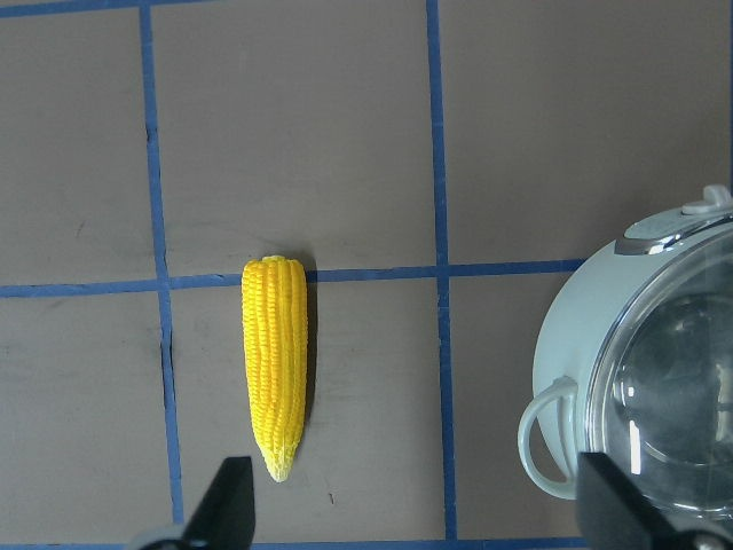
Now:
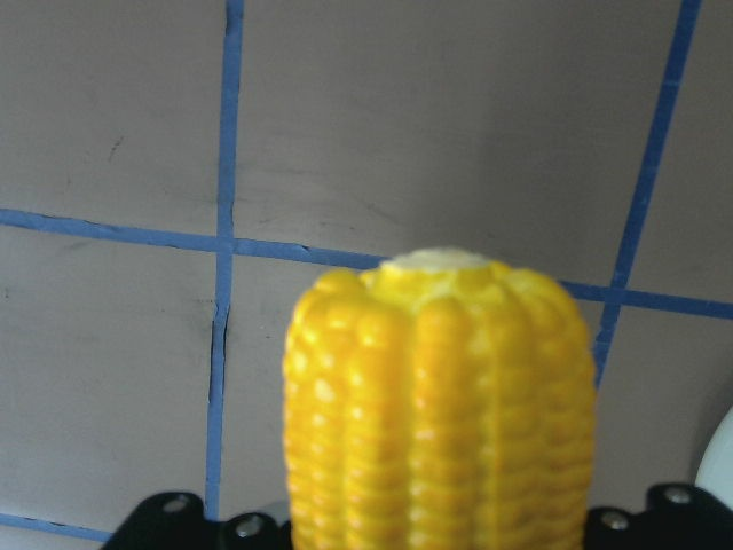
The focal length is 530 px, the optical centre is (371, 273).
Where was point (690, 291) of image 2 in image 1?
[492, 258]
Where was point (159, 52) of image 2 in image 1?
[105, 160]
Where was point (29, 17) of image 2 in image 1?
[17, 153]
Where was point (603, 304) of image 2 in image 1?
[435, 278]
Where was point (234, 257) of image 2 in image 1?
[170, 291]
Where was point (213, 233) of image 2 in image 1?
[154, 276]
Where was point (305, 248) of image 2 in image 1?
[220, 275]
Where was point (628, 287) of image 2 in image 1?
[449, 262]
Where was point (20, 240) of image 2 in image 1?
[16, 306]
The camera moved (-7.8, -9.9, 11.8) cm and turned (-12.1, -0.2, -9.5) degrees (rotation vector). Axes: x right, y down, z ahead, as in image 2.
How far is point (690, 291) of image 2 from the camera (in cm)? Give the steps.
Same point in image 1: (492, 258)
Lens distortion: small
Corrected for the turn = (492, 258) rotated by (12.1, 0.2, 9.5) degrees = (507, 165)
Parallax in x = 507 - 690 = -183 px
Pixels from centre = 507 - 371 = 136 px
Depth = (focal length * move right - pixels from centre * move ahead) / parallax = (530 * (-7.8) - 136 * 11.8) / (-183) = (-4134 - 1604.8) / (-183) = -5738.8 / (-183) = 31.4 cm
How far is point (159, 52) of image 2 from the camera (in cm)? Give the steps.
Same point in image 1: (105, 160)
Lens distortion: small
Corrected for the turn = (105, 160) rotated by (12.1, 0.2, 9.5) degrees = (120, -11)
Parallax in y = -11 - 52 = -63 px
Pixels from centre = -11 - 273 = -284 px
Depth = (focal length * move down - pixels from centre * move ahead) / parallax = (530 * (-9.9) - (-284) * 11.8) / (-63) = (-5247 - (-3351.2)) / (-63) = -1895.8 / (-63) = 30.1 cm
